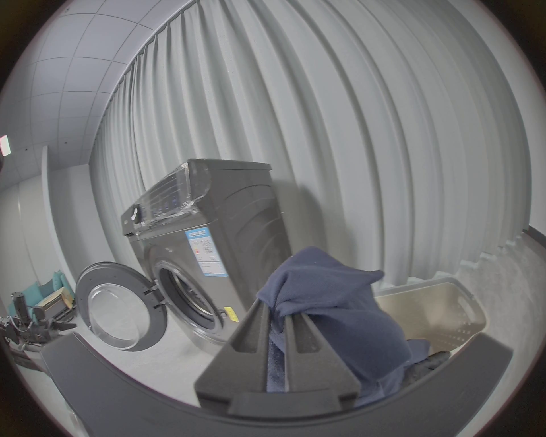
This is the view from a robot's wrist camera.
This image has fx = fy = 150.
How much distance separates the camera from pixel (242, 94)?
24.4 inches

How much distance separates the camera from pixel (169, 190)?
10.3 inches

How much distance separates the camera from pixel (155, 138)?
35.8 inches

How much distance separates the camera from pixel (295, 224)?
30.9 inches

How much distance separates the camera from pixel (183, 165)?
9.4 inches

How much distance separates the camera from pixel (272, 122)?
26.8 inches

